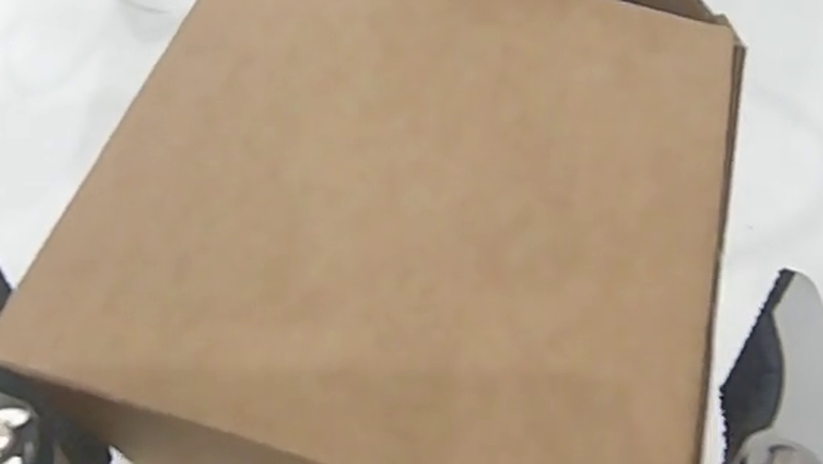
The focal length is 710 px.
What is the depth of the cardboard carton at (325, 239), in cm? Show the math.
Real size ≈ 8.2 cm
Opposite edges: (64, 213), (715, 280)
Apparent size = √((715 - 64)² + (280 - 213)²) = 654 px
Depth = focal length · real size / apparent size = 710 · 8.2 / 654 = 8.9 cm
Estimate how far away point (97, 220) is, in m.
0.087
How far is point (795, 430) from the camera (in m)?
0.090
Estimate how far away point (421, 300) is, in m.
0.082
